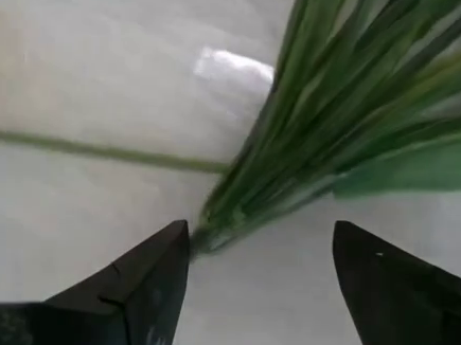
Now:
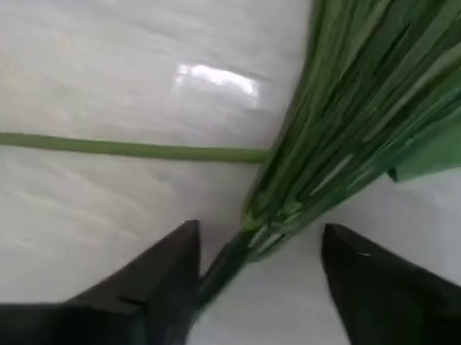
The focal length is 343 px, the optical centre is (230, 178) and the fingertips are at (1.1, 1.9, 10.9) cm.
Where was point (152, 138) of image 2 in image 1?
[149, 144]
